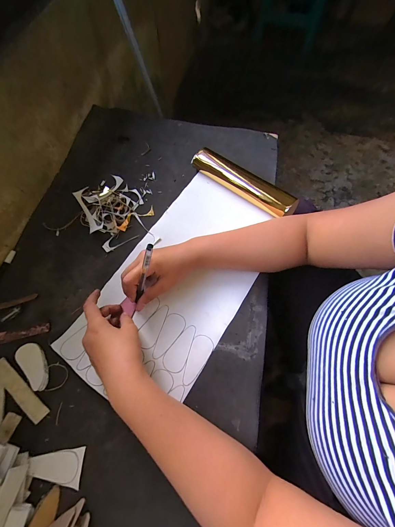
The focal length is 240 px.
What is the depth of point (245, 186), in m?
0.454
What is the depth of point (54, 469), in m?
0.303
